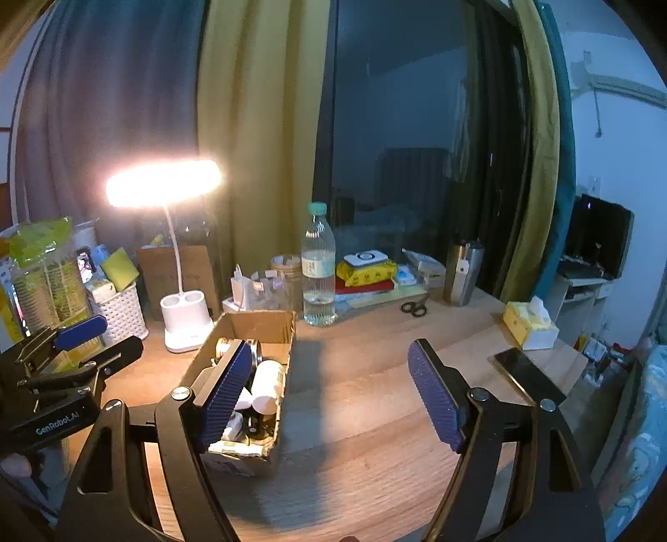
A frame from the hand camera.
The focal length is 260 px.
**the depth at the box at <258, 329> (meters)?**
0.43 m

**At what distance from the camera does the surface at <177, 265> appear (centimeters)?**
41 cm

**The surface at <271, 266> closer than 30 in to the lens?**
yes

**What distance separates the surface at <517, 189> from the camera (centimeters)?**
89 cm

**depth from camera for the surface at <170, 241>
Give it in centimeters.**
47 cm

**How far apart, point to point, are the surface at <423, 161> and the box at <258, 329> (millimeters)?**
853 mm

